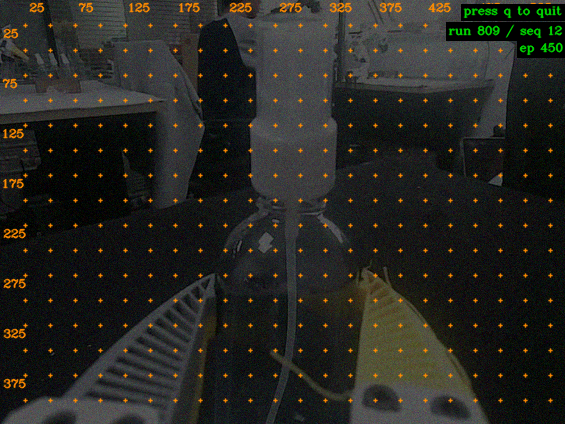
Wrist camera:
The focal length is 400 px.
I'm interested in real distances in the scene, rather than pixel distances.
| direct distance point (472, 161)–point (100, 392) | 164 cm |
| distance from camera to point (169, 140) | 157 cm |
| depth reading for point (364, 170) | 49 cm |
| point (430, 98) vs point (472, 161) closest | point (472, 161) |
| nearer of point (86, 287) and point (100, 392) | point (100, 392) |
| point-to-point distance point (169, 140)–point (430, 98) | 145 cm |
